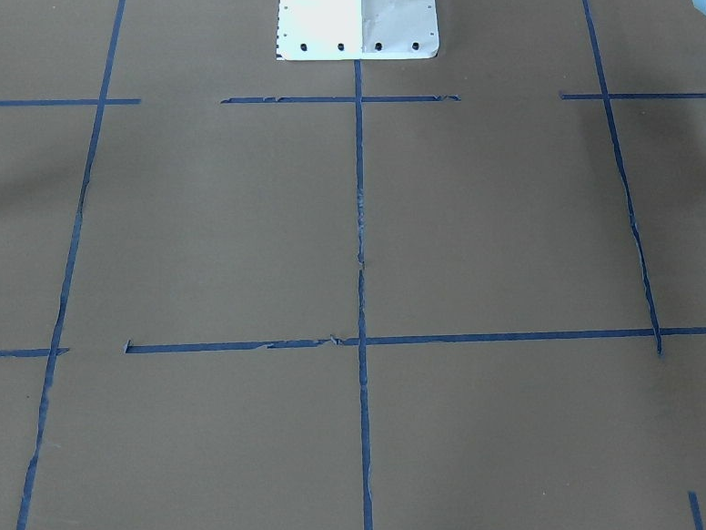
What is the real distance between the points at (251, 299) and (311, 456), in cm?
22.5
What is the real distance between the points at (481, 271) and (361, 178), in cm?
22.8
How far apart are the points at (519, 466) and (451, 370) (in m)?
0.145
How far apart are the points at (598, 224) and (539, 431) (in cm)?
32.0
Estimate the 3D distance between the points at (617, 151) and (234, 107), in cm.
60.0
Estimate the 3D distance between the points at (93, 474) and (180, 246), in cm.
31.1
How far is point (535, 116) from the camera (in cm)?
100.5
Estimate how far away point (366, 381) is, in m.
0.813
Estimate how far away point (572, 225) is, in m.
0.923
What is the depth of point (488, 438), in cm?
78.9
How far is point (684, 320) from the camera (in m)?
0.871
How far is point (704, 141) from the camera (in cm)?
99.5
